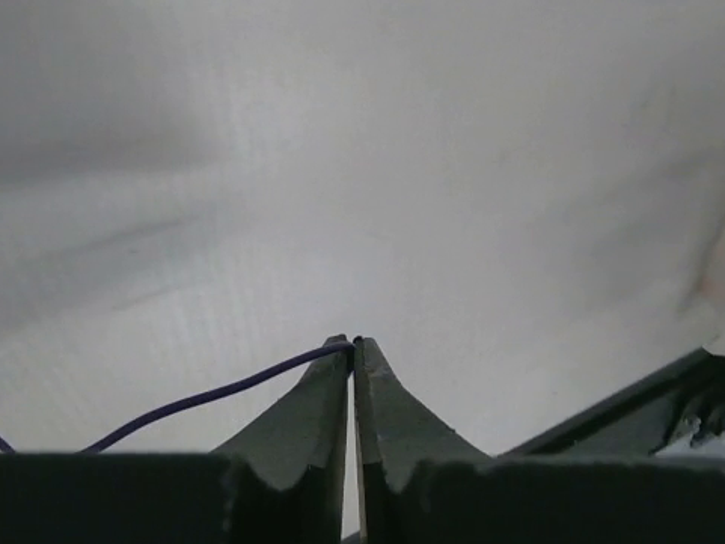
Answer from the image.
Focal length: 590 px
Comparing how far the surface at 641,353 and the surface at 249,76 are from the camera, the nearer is the surface at 249,76.
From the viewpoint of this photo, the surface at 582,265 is 30 cm away.
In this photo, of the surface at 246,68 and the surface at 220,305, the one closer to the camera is the surface at 246,68.
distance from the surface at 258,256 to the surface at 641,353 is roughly 32 cm
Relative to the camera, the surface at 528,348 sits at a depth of 32 cm.
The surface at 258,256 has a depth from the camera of 20 cm.
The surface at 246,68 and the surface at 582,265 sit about 21 cm from each other.
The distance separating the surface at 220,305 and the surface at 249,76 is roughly 8 cm.
